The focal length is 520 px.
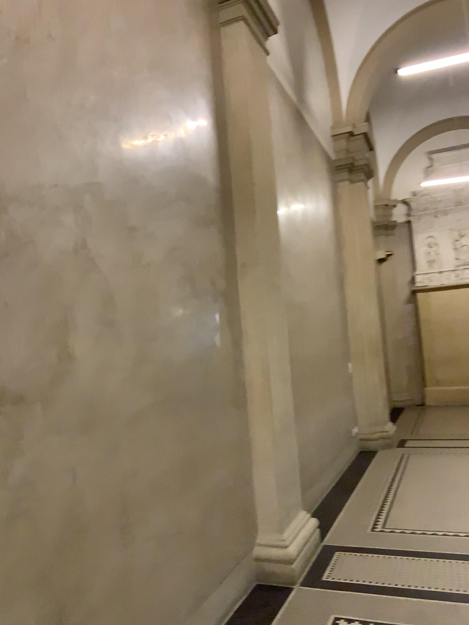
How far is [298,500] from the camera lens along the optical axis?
3805mm

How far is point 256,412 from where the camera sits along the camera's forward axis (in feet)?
12.0

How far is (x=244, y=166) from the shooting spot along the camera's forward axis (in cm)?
375

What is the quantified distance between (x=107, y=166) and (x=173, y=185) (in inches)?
24.7

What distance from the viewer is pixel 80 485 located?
1.99 m

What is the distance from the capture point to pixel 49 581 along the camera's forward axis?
5.88ft

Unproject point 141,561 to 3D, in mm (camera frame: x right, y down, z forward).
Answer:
(-416, 1114, 2316)

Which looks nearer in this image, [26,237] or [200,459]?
[26,237]

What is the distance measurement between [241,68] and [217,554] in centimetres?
328

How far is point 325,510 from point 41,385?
350 cm

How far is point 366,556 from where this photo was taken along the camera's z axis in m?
3.66

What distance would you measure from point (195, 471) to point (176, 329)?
0.79 m

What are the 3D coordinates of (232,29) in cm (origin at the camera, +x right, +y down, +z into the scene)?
(-2, -205, 380)

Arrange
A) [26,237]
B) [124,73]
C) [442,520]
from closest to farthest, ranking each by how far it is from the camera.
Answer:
[26,237]
[124,73]
[442,520]

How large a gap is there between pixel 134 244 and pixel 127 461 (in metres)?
1.00

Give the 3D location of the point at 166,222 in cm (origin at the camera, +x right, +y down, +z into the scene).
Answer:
(-37, -48, 282)

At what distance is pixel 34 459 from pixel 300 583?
7.36 ft

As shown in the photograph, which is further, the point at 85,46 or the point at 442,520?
the point at 442,520

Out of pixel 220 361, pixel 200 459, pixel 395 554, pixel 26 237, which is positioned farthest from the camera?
pixel 395 554

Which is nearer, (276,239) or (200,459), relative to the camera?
(200,459)

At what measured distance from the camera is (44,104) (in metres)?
2.00

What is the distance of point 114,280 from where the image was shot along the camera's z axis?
2330mm

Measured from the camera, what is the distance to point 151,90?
2797 millimetres
